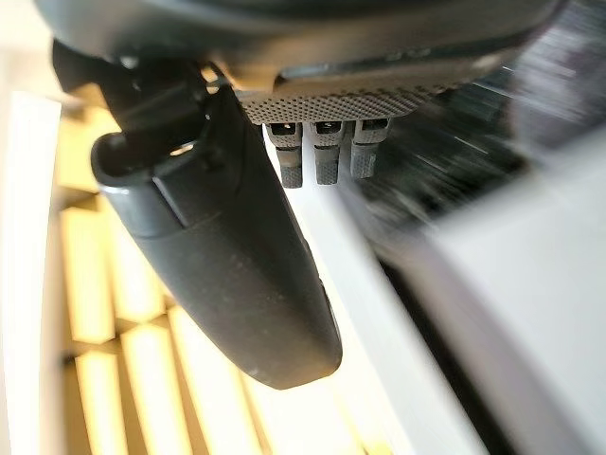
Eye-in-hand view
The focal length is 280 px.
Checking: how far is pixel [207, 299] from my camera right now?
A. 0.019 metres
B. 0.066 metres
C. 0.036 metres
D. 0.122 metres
B

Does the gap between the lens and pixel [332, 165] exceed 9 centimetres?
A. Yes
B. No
A

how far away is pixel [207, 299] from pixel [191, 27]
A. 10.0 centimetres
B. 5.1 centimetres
B

